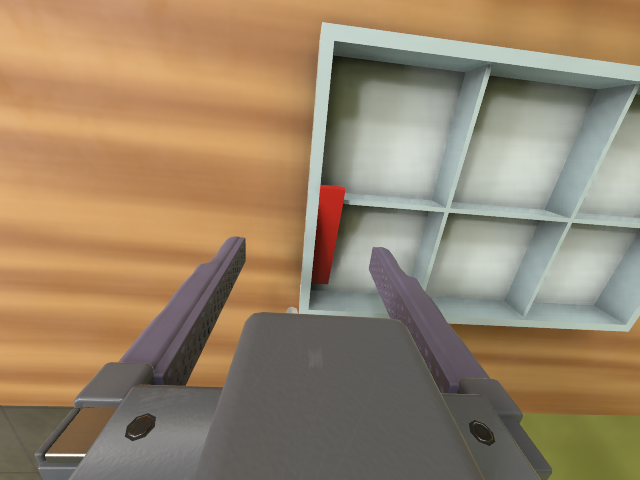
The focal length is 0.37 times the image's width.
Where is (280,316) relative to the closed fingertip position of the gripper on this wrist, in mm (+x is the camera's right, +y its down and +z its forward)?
(0, 5, -120)

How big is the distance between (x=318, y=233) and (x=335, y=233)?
12 millimetres

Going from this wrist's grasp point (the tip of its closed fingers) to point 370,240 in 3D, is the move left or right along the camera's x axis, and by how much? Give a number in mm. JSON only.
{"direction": "right", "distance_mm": 48}

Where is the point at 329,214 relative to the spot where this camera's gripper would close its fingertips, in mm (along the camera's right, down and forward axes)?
(13, -26, 6)

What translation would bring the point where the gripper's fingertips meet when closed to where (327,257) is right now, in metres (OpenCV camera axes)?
(0.013, 0.005, 0.031)

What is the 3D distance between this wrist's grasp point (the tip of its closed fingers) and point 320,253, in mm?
29

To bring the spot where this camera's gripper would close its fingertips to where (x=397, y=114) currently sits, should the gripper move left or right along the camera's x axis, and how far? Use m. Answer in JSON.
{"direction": "right", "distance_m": 0.059}

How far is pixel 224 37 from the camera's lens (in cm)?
15.8

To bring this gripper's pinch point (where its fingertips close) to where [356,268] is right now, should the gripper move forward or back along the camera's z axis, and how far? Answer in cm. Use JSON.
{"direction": "forward", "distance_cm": 5.1}

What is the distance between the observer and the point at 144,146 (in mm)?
179

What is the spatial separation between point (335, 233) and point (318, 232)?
0.012 meters

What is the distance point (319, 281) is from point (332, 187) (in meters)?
0.087

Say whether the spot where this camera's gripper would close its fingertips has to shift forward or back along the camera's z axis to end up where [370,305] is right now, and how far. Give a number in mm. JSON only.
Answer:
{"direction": "forward", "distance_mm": 45}

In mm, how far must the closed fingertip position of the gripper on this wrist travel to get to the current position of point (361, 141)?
86

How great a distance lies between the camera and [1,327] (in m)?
0.231

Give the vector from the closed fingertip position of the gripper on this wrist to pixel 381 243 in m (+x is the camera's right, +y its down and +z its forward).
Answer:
(0.057, -0.006, 0.043)

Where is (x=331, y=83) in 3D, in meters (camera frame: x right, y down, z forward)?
(0.007, -0.100, 0.166)

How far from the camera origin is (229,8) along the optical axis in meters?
0.153

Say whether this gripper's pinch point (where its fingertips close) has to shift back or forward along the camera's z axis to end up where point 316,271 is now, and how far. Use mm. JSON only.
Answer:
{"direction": "forward", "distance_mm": 41}

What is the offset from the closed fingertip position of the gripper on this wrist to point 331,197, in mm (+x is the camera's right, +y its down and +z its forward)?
(14, -36, -2)
